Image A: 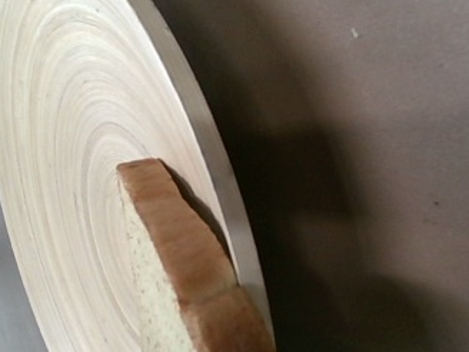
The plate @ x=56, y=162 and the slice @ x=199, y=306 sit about 0.232 meters from each other.
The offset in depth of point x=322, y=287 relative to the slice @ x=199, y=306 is 0.057 meters.
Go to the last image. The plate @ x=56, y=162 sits 0.344 meters from the camera.
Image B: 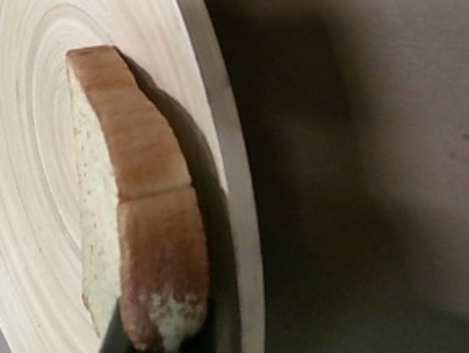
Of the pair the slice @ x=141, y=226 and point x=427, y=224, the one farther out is point x=427, y=224.
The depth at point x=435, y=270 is 0.167 meters.
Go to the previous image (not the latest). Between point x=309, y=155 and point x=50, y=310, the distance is 0.264 meters.
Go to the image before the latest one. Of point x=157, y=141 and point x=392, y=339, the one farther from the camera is point x=157, y=141.
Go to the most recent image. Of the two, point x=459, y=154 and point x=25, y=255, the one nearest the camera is point x=459, y=154.
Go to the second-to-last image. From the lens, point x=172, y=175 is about 0.231 meters away.
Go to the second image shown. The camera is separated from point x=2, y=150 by 0.353 meters.
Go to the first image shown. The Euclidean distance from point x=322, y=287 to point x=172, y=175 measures 0.078 meters.
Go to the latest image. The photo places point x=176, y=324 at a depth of 0.137 meters.
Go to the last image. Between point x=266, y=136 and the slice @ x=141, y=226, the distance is 0.077 meters.
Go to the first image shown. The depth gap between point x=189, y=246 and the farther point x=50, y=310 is 0.218 meters.
